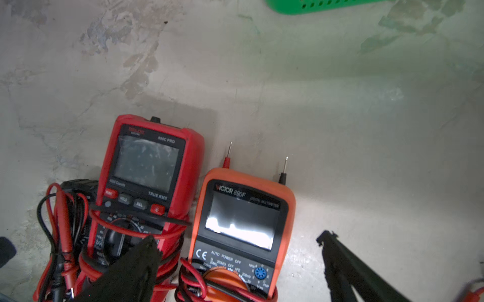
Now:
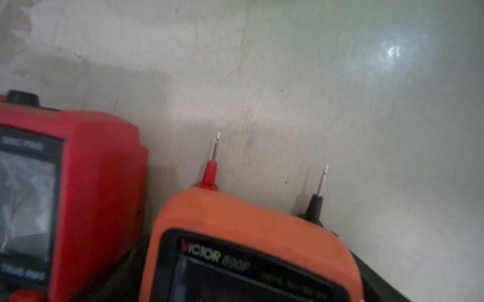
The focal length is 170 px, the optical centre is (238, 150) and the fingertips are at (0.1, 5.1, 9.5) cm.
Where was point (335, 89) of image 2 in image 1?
[307, 125]
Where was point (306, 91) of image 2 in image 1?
[292, 126]
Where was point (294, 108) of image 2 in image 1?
[285, 134]
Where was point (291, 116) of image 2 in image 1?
[283, 138]
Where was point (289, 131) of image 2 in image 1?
[282, 146]
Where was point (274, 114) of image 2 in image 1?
[274, 136]
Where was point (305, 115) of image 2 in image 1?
[291, 138]
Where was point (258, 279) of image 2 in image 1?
[249, 200]
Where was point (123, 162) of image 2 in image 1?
[198, 152]
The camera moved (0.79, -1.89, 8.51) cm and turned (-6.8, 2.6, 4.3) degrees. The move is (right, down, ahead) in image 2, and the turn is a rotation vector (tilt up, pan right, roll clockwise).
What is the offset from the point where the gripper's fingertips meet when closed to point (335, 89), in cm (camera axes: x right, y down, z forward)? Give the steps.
Same point in image 1: (307, 125)
Lens distortion: small
Without the rotation = (307, 125) rotated by (6.8, -2.6, -4.3) degrees = (297, 100)
Shift in x = 297 - 335 = -38 px
Pixels from centre = 297 - 238 = 59 px
Depth = (focal length · move right - pixels from centre · move ahead) / shift = (170 · 0.79 - 59 · 8.51) / (-38) = (134.3 - 502.09) / (-38) = -367.79 / (-38) = 9.7 cm
Right of the camera ≈ 5.6 cm
Down from the camera ≈ -3.2 cm
Offset = (right, down, depth) - fingertips = (5.6, -3.2, 9.7) - (0.1, 5.1, 9.5) = (5.5, -8.3, 0.2) cm
Is that point where the fingertips would close? no
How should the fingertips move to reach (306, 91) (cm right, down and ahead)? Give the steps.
Same point in image 1: (292, 126)
Lens distortion: small
Without the rotation = (292, 126) rotated by (6.8, -2.6, -4.3) degrees = (282, 102)
Shift in x = 282 - 306 = -24 px
Pixels from centre = 282 - 238 = 44 px
Depth = (focal length · move right - pixels from centre · move ahead) / shift = (170 · 0.79 - 44 · 8.51) / (-24) = (134.3 - 374.44) / (-24) = -240.14 / (-24) = 10.0 cm
Right of the camera ≈ 4.0 cm
Down from the camera ≈ -3.2 cm
Offset = (right, down, depth) - fingertips = (4.0, -3.2, 10.0) - (0.1, 5.1, 9.5) = (3.9, -8.3, 0.5) cm
Is that point where the fingertips would close? no
